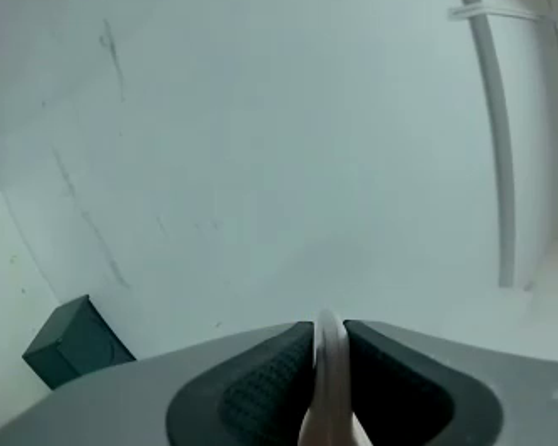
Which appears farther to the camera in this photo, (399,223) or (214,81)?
(399,223)

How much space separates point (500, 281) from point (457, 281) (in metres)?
0.483

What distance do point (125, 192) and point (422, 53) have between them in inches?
33.07

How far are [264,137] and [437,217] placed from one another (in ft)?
2.010

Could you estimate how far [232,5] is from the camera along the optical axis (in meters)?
0.410

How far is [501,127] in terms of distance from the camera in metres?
0.721

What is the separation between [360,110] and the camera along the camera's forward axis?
0.550 m

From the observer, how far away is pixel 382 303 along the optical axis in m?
0.713

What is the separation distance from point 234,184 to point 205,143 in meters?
0.094

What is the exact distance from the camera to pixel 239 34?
43.1cm

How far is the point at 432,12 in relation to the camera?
0.550 meters

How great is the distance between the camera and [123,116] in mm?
410

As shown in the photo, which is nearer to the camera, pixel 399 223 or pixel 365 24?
pixel 365 24

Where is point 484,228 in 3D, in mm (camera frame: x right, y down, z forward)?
(857, 42, 854)

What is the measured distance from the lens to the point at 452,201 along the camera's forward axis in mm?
736

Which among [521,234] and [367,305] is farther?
[521,234]

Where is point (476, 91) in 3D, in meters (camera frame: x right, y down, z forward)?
(0.720, -0.483, 0.682)
